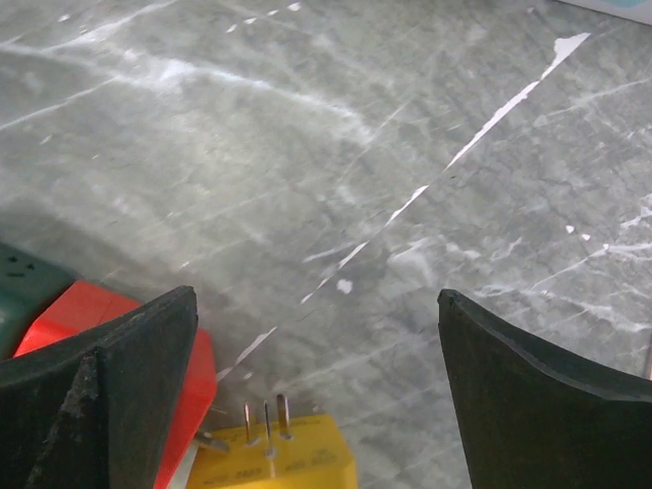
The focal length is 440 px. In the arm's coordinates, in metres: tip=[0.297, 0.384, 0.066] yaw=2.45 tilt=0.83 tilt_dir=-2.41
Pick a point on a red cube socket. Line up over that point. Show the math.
Red cube socket: pixel (88, 305)
Where the gripper would land: (301, 277)
Offset right in the picture ≈ -0.080 m
Offset up in the picture ≈ -0.004 m
Picture right, in the arm's axes = (cos(yaw), sin(yaw)) = (cos(2.45), sin(2.45)) = (-0.770, 0.638)
Picture up, in the arm's axes = (-sin(yaw), cos(yaw)) = (-0.638, -0.770)
Move = offset right × picture right + offset up × picture up = -0.080 × (-0.770, 0.638) + (-0.004) × (-0.638, -0.770) = (0.064, -0.048) m
Target = tip + move = (0.297, 0.384) + (0.064, -0.048) = (0.361, 0.336) m
Length of the move = √(0.064² + (-0.048)²) = 0.080 m
Lined up already (within 0.02 m)? 0.080 ≥ 0.02, so no
